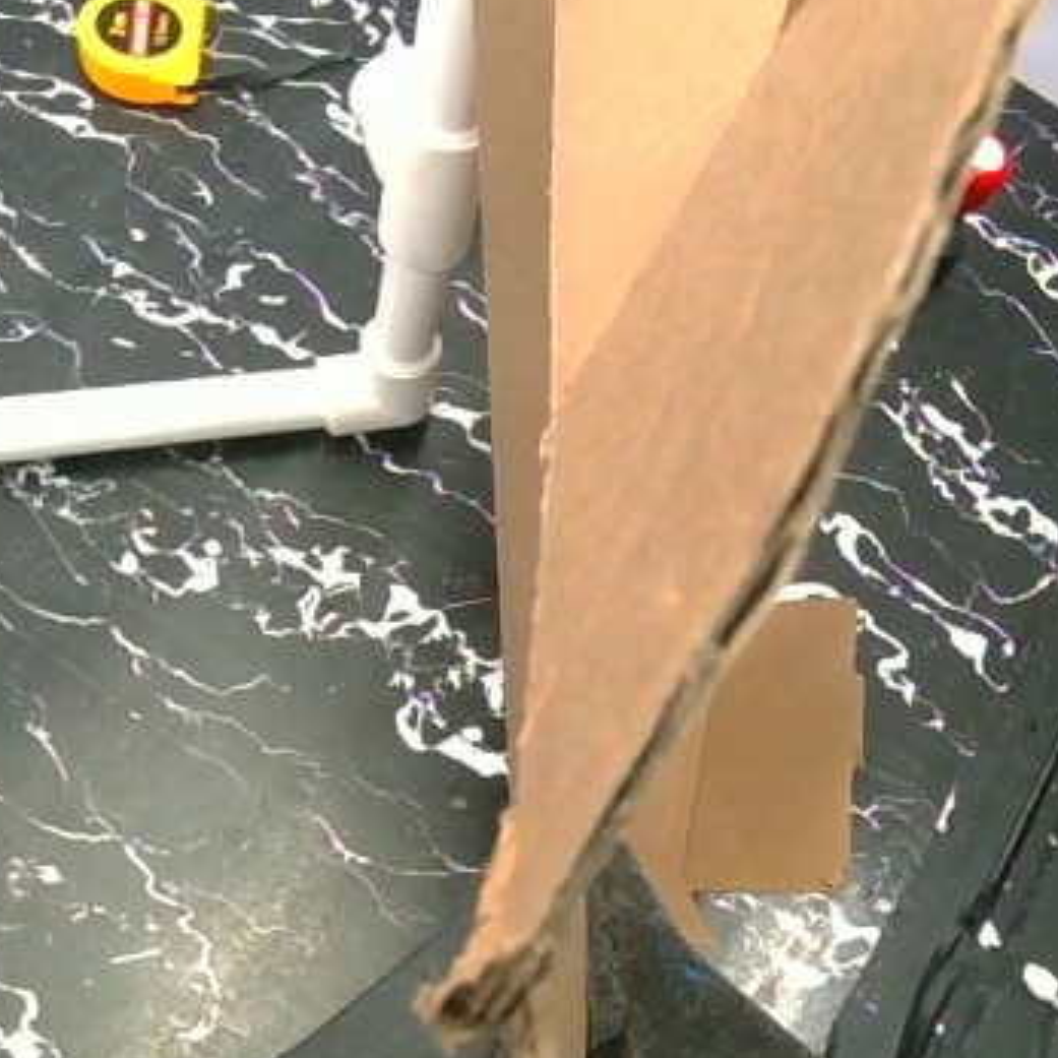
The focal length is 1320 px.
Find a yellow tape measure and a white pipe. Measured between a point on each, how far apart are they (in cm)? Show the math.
Yellow tape measure: at (141, 25), depth: about 61.9 cm
White pipe: at (44, 425), depth: about 53.0 cm
Offset across the image: about 20.8 cm
Depth offset = 61.9 - 53.0 = 8.9 cm
Straight-line distance = sqrt(offset across the image^2 + depth offset^2) = sqrt(20.8^2 + 8.9^2) = 22.6 cm
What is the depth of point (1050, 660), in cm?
61.7
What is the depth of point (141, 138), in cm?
61.9
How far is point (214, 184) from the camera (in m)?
0.618
